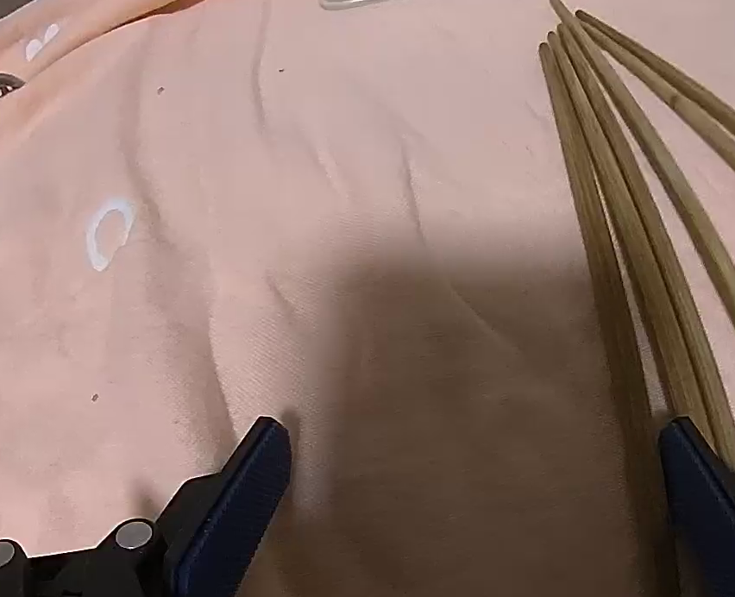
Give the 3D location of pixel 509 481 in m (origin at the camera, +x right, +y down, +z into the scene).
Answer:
(0.030, 0.041, 0.111)

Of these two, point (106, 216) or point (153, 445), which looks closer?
point (153, 445)

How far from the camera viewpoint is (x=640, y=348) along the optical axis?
120mm

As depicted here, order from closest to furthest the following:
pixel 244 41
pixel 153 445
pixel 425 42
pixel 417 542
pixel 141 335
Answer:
pixel 417 542 → pixel 153 445 → pixel 141 335 → pixel 425 42 → pixel 244 41

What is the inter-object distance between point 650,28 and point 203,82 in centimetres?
21.3

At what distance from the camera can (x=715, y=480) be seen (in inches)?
3.11

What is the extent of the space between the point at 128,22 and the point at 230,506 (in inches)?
12.32

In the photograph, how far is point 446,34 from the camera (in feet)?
0.71

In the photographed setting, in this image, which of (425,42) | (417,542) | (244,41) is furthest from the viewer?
(244,41)

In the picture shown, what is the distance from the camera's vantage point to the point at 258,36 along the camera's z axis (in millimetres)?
244

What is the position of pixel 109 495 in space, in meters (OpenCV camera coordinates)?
(-0.073, 0.053, 0.126)

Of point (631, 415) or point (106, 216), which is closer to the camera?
point (631, 415)

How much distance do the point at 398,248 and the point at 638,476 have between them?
89 millimetres

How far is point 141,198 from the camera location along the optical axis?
186 mm

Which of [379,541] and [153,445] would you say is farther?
[153,445]

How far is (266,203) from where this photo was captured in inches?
6.75

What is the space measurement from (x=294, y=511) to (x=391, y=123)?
0.13 metres

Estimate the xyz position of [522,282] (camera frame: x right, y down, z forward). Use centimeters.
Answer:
(4.1, -0.4, 13.8)

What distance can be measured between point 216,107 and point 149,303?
97 millimetres

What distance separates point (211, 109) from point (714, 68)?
0.22m

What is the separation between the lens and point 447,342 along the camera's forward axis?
13.3 centimetres

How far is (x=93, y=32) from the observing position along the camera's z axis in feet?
0.91

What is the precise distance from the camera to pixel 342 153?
7.03 inches
